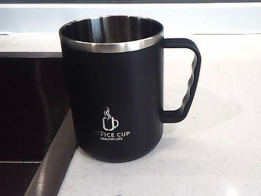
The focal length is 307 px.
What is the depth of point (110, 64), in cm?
22.0
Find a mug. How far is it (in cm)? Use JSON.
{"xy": [114, 89], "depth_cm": 23.0}
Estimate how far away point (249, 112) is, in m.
0.34
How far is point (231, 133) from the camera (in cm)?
30.5
